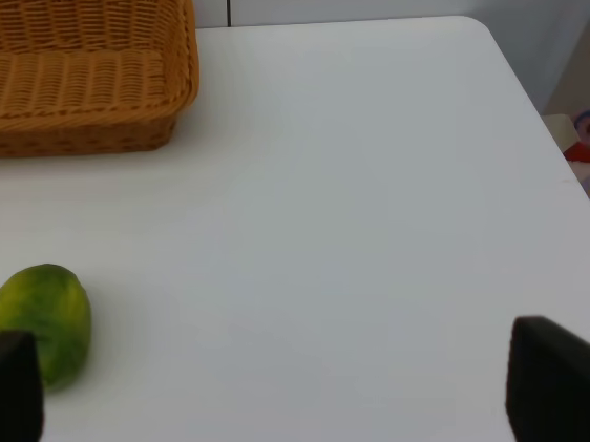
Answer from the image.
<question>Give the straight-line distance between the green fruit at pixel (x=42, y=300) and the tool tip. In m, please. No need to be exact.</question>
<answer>0.29m.</answer>
